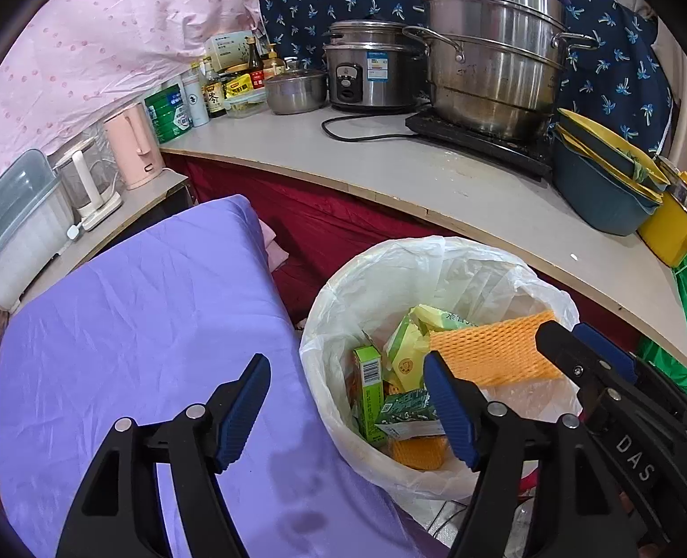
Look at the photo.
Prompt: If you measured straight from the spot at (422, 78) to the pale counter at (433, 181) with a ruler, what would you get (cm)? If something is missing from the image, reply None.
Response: 46.1 cm

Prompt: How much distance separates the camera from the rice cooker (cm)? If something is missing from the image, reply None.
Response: 48.9 cm

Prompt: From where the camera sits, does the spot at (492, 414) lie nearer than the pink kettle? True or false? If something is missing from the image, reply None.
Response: True

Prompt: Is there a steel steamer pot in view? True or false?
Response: True

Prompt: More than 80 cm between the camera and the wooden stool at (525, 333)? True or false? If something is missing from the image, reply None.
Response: None

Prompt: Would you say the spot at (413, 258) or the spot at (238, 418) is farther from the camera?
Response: The spot at (413, 258)

